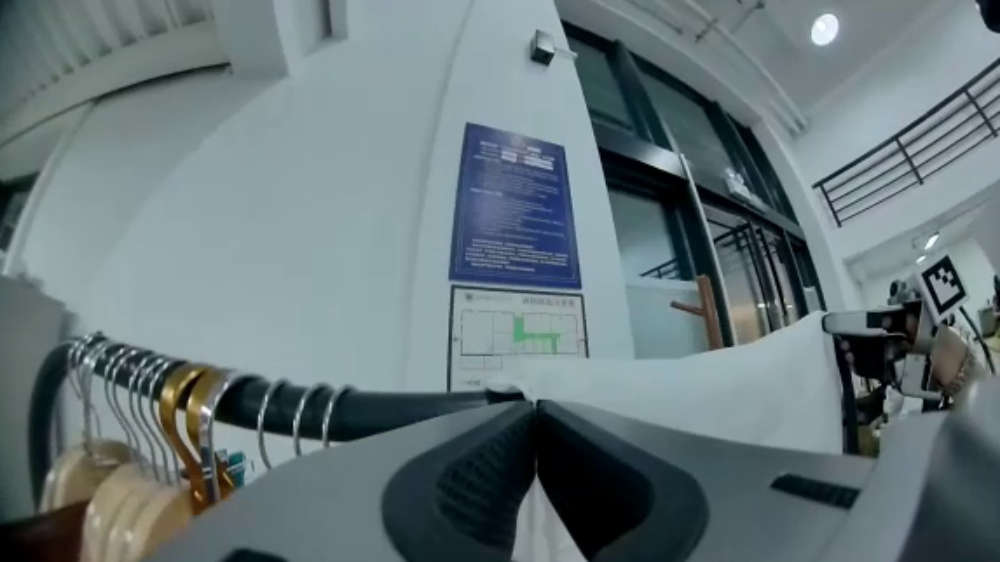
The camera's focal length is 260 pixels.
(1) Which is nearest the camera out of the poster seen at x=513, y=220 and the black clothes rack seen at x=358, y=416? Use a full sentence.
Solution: Comparing how far the poster seen at x=513, y=220 and the black clothes rack seen at x=358, y=416 are from the camera, the nearer is the black clothes rack.
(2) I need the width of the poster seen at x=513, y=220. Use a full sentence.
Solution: The width across the poster seen at x=513, y=220 works out to 28.9 cm.
